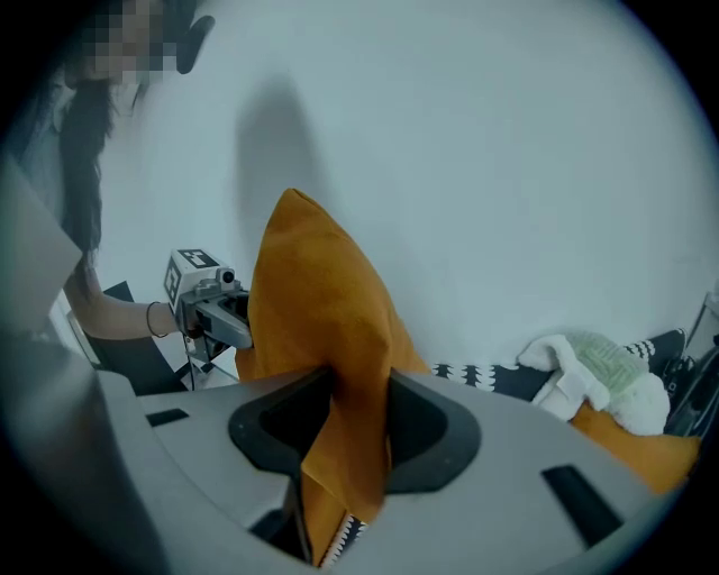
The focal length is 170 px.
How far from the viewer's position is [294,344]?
0.11 m

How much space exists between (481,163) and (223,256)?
0.71 metres

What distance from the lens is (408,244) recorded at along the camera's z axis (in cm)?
30.3

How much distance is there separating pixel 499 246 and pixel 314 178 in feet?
1.22

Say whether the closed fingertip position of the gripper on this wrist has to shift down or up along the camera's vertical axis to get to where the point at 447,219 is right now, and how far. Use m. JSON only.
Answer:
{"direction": "up", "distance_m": 0.166}

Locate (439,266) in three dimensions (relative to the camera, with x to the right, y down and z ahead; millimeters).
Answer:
(149, -34, 301)

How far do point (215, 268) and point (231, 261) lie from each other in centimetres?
32.4

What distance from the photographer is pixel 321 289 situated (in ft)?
0.35

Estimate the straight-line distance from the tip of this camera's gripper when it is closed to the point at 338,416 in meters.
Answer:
0.04

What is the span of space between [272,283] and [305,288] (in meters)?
0.03

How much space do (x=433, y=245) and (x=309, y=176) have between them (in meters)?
0.28

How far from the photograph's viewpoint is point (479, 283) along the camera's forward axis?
288 millimetres

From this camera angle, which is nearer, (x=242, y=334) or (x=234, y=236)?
(x=242, y=334)

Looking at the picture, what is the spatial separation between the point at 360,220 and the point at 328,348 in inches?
10.44

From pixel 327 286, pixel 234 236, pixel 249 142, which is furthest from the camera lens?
pixel 234 236

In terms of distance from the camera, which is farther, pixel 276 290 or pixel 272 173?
pixel 272 173

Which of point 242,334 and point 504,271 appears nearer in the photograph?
point 242,334

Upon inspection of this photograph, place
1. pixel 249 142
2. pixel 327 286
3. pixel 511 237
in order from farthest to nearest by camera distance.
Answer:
pixel 249 142, pixel 511 237, pixel 327 286

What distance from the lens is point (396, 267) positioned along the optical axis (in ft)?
1.08

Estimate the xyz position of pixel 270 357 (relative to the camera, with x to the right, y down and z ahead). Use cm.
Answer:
(-6.9, 5.6, 11.6)

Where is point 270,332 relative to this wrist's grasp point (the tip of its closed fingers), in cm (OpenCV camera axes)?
(-6.1, -1.6, 1.1)

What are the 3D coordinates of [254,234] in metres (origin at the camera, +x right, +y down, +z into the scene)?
(-0.275, -0.132, 0.391)

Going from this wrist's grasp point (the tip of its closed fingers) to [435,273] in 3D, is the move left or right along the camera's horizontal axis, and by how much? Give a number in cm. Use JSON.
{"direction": "right", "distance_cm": 15.0}

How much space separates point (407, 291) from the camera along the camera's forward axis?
34.2 centimetres

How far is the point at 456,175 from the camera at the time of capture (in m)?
0.23

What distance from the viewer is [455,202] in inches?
9.79

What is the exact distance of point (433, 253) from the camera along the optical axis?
11.63 inches
